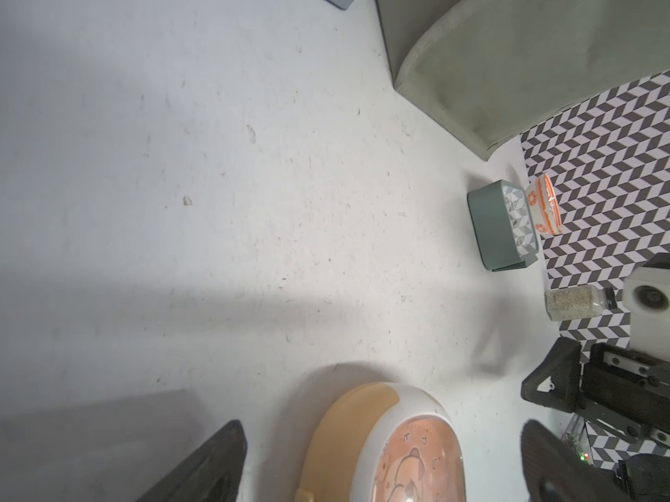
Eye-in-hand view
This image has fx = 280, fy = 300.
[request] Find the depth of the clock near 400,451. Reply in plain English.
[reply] From the lens, the clock near 400,451 is about 12.0 cm away.
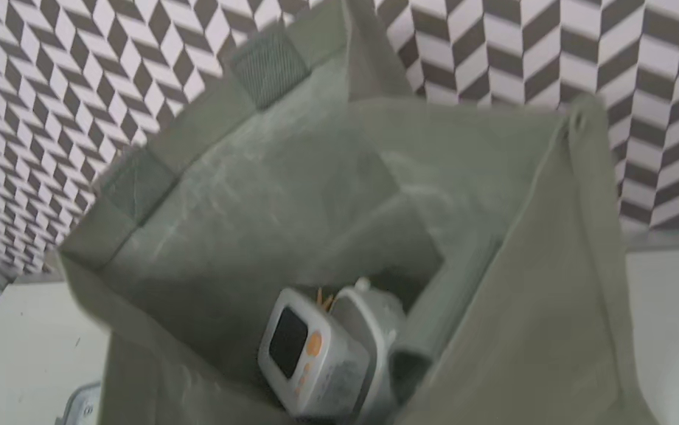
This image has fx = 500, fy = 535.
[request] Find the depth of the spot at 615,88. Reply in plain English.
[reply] From the lens, the spot at 615,88 is about 41.6 cm away.
